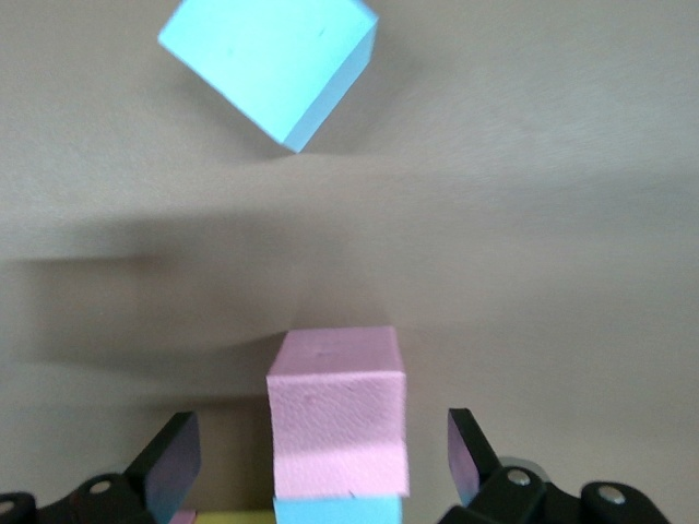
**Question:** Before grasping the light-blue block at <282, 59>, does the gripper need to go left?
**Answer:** yes

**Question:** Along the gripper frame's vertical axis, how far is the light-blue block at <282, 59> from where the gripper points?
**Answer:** up 0.137 m

